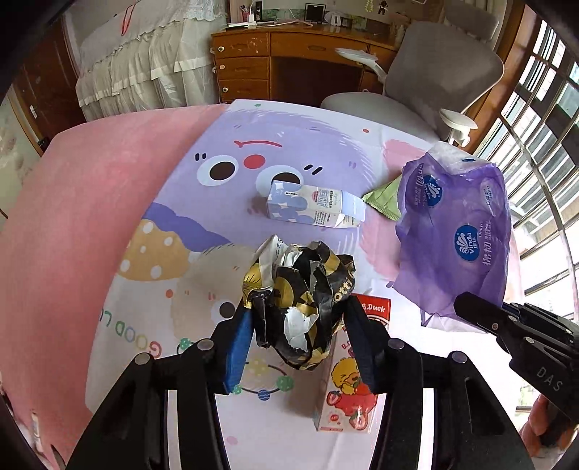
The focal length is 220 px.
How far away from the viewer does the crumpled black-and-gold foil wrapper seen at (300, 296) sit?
About 9.9 cm.
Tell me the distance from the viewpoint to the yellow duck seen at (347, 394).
It's 14.7 cm away.
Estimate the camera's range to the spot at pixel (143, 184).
The depth is 43.8 cm.
